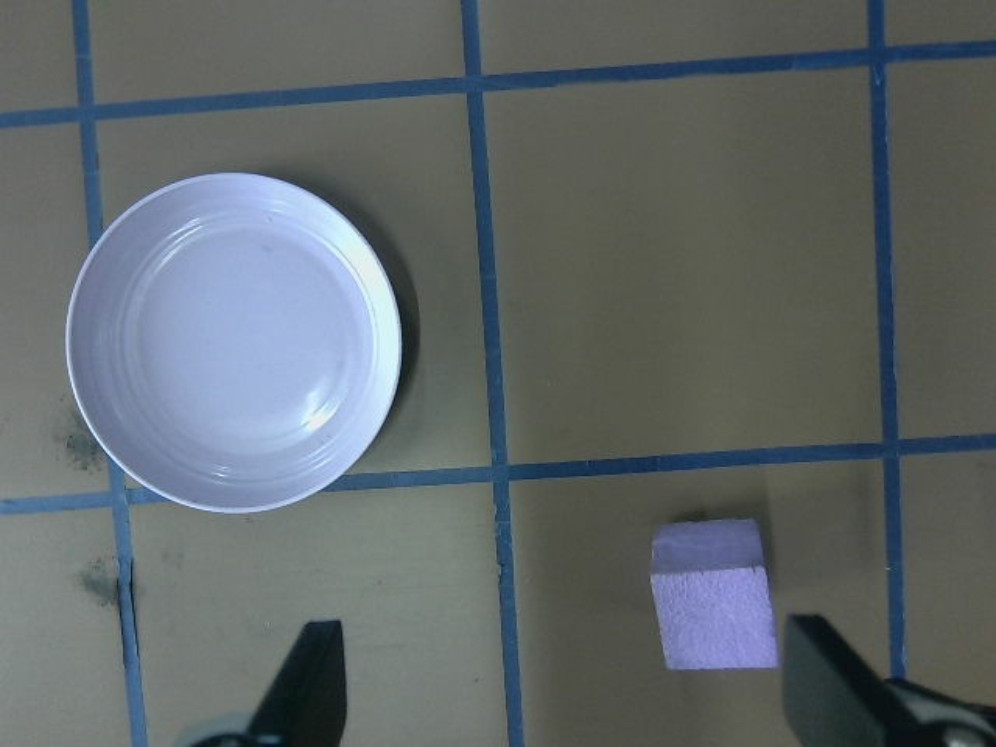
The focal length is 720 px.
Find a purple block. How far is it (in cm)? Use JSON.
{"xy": [707, 567], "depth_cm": 38.3}
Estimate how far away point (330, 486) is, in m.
0.447
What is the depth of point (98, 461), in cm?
45.0
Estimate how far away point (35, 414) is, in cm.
44.9
